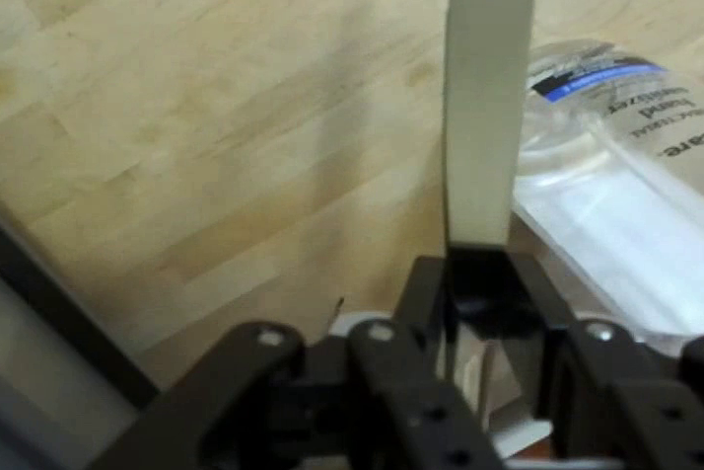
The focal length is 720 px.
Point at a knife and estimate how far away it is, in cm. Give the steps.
Location: (491, 64)
Opposite edges: (444, 52), (529, 59)
Apparent size = √((529 − 444)² + (59 − 52)²) = 85 px
Real size ≈ 1.6 cm
Distance from the camera = focal length × real size / apparent size = 720 × 1.6 / 85 = 13.6 cm
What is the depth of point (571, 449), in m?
0.119
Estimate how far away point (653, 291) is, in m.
0.267
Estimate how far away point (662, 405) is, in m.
0.098
